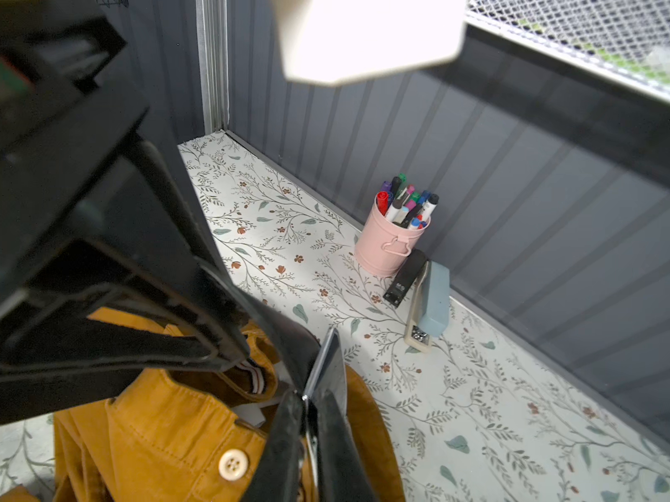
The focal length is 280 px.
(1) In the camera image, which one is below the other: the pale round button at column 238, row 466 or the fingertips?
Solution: The pale round button at column 238, row 466 appears below the fingertips in the camera image.
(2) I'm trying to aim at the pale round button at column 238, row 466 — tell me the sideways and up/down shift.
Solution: Move the gripper 1.5 in to the left and 3.0 in down.
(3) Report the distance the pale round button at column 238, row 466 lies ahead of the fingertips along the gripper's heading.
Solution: About 0.9 in, forward only.
